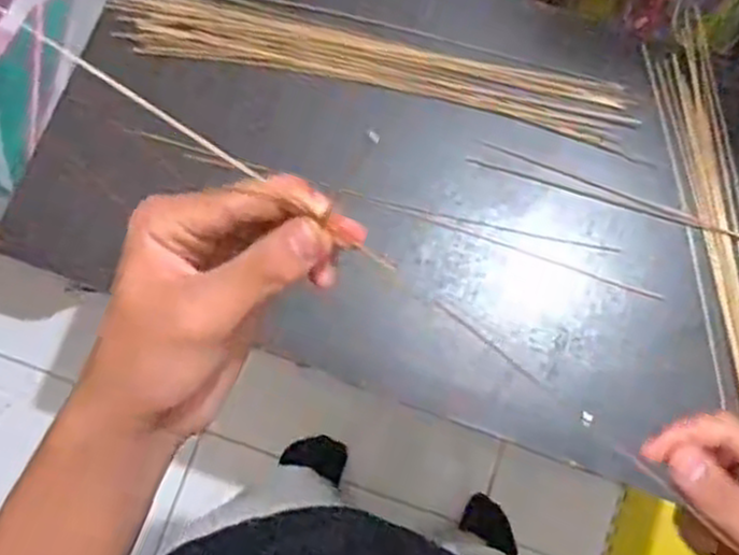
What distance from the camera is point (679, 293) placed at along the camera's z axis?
70.0 cm

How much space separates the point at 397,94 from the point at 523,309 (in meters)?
0.236

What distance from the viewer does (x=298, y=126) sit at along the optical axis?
0.773m

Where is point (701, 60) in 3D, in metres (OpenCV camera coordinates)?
(0.313, -0.203, 0.732)

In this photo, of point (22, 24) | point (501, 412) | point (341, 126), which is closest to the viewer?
point (501, 412)

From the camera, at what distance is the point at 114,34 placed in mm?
736

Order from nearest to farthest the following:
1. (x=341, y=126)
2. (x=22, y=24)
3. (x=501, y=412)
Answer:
(x=501, y=412) < (x=341, y=126) < (x=22, y=24)

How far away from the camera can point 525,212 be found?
2.387ft

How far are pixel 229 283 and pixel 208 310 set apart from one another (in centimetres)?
1.3

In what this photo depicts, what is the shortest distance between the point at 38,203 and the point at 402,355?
367mm

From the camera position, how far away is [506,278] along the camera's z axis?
0.704 m

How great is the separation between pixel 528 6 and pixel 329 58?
75.9 cm

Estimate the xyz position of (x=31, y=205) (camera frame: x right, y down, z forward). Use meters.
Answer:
(-0.312, -0.067, 0.748)

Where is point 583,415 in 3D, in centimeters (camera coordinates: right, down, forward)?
(18.2, 11.7, 68.3)

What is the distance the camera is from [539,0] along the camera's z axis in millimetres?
1379

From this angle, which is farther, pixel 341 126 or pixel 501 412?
pixel 341 126

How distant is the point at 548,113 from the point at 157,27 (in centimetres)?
37.4

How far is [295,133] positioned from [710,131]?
1.278 ft

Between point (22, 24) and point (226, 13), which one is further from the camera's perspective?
point (22, 24)

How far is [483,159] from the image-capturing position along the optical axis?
740mm

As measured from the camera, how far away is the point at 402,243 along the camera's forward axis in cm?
70.2

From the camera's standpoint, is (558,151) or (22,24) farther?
(22,24)

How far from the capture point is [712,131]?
2.360ft
